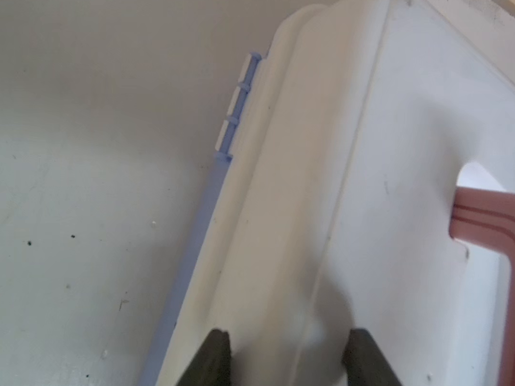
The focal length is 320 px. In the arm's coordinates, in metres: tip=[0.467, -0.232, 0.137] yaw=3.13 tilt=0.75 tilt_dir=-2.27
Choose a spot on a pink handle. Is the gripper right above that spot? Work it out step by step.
Pink handle: pixel (509, 223)
Where the gripper would land: (286, 351)
Error right in the image: about 0.054 m
Error up in the image: about 0.035 m
Image right, in the arm's axes = (cos(yaw), sin(yaw)) = (cos(3.13), sin(3.13)) = (-1.000, 0.012)
Image up, in the arm's axes = (-sin(yaw), cos(yaw)) = (-0.012, -1.000)
Move = error right * image right + error up * image up = 0.054 * (-1.000, 0.012) + 0.035 * (-0.012, -1.000) = (-0.054, -0.034) m
Target = tip + move = (0.467, -0.232) + (-0.054, -0.034) = (0.413, -0.266) m
Length of the move = sqrt((-0.054)^2 + (-0.034)^2) = 0.064 m
Lined up (within 0.02 m)? 0.064 >= 0.02, so no
